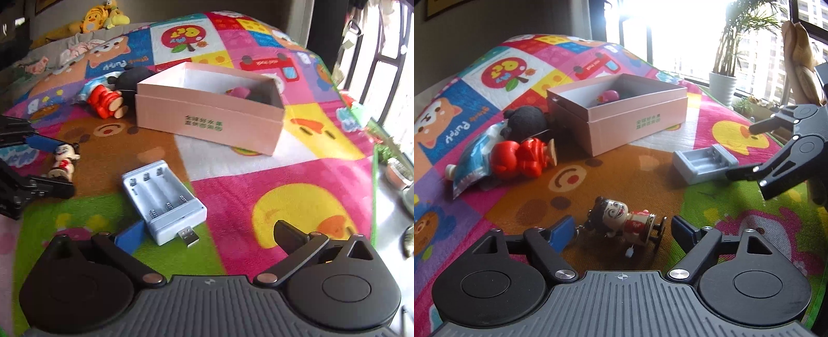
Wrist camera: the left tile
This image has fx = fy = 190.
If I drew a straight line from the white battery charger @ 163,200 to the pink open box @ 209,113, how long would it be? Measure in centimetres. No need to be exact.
13
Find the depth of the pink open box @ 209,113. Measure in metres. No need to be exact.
0.24
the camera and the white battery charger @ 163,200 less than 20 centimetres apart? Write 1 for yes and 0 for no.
1
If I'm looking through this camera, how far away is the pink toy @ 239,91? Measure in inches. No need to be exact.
14
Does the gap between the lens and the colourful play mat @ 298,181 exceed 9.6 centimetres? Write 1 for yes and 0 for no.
1
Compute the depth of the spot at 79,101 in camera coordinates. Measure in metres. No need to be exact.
0.34
